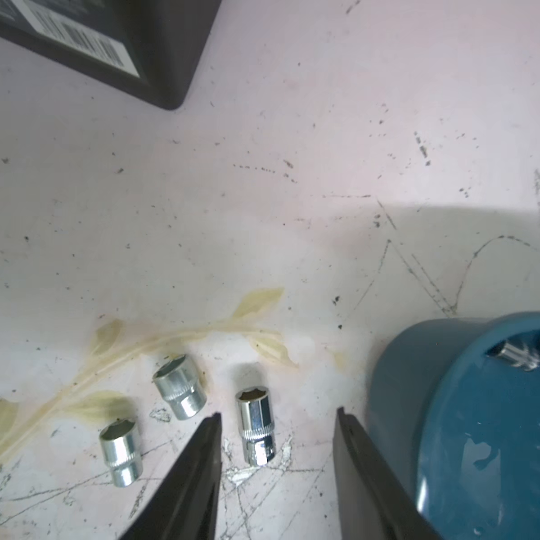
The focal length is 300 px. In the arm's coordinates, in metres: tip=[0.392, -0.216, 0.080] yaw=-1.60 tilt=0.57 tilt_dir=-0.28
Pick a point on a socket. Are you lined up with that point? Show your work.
Socket: pixel (256, 432)
Going straight down, the gripper lands at: (259, 376)
Offset right in the picture ≈ -0.002 m
Offset up in the picture ≈ -0.020 m
Picture right, in the arm's axes = (cos(yaw), sin(yaw)) = (cos(-1.60), sin(-1.60)) = (-0.029, -1.000)
Picture up, in the arm's axes = (-sin(yaw), cos(yaw)) = (1.000, -0.029)
Move = offset right × picture right + offset up × picture up = -0.002 × (-0.029, -1.000) + (-0.020) × (1.000, -0.029) = (-0.020, 0.003) m
Target = tip + move = (0.392, -0.216) + (-0.020, 0.003) = (0.372, -0.213) m
Length of the move = √((-0.020)² + 0.003²) = 0.02022 m
Lined up (within 0.02 m)? 0.02022 ≥ 0.02, so no
